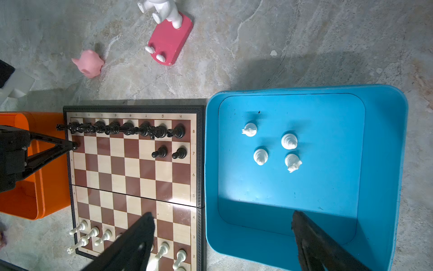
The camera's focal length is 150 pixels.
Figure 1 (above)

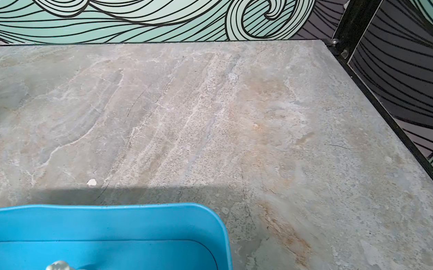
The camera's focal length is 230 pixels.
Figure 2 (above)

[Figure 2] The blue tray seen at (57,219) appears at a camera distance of 12.5 cm.
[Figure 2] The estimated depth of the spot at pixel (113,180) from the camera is 19.9 cm.
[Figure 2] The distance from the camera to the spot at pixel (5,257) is 13.8 cm.
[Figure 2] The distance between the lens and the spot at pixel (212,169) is 22.2 cm.
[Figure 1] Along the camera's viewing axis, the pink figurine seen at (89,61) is 25.5 cm out.
